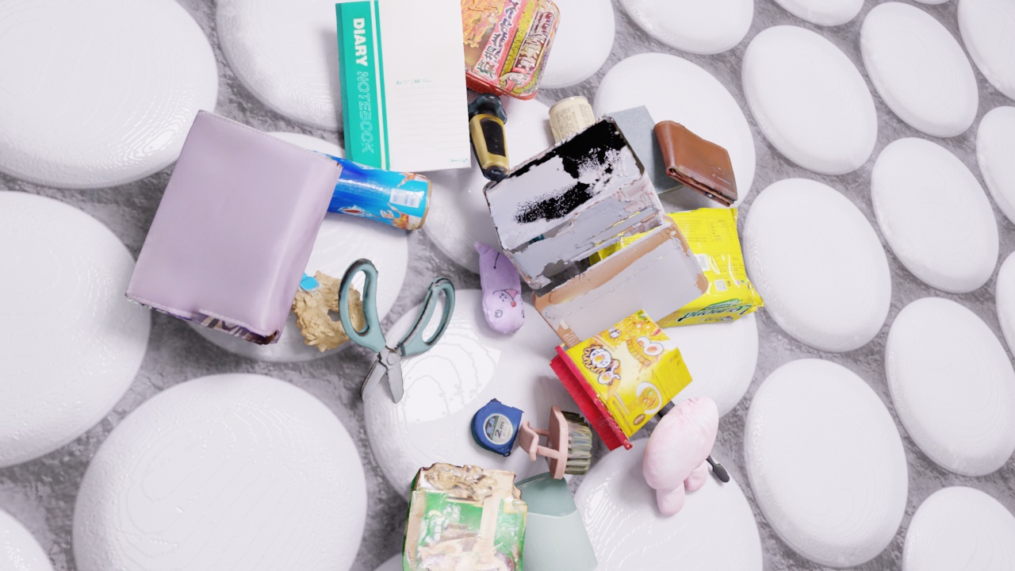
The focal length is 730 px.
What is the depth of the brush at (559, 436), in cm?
77.5
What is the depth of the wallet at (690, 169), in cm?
98.4
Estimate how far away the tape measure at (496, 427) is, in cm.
82.2
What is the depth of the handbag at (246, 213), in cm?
72.2
